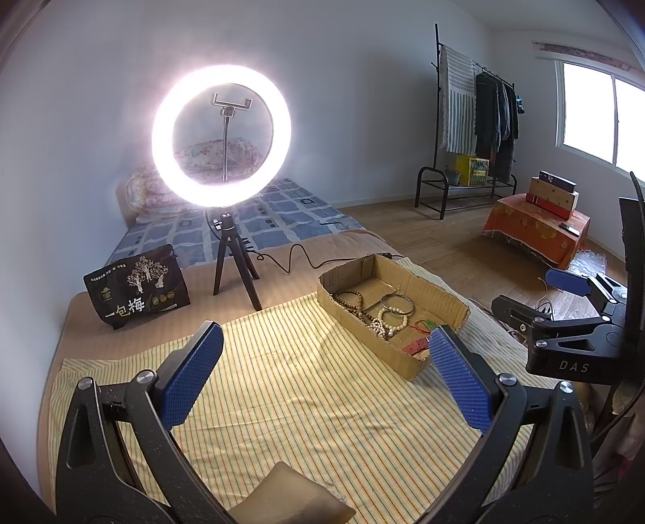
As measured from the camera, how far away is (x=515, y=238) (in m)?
1.279

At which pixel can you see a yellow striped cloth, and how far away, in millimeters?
(306, 399), 313 millimeters

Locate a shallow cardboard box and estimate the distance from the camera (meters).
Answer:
(444,294), 0.426 meters

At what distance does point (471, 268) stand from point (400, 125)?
1.400 m

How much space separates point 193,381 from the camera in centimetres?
7.2

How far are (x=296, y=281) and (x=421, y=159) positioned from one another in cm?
209.8

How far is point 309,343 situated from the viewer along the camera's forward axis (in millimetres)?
407

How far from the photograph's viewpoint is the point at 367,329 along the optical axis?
359 mm

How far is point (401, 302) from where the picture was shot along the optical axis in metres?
0.488

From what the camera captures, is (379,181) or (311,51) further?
(379,181)

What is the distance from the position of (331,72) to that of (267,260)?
5.265 feet

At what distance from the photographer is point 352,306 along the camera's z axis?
471mm

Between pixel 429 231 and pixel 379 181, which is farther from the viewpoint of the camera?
pixel 379 181

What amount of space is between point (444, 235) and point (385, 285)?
1.251 metres

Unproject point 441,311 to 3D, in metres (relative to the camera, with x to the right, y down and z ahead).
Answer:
(0.230, 0.109, 0.436)

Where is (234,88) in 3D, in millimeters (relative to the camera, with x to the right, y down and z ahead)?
(-148, -278, 328)

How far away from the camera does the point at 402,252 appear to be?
1.365m

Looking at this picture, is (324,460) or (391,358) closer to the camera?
(324,460)

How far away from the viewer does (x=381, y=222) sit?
1749mm
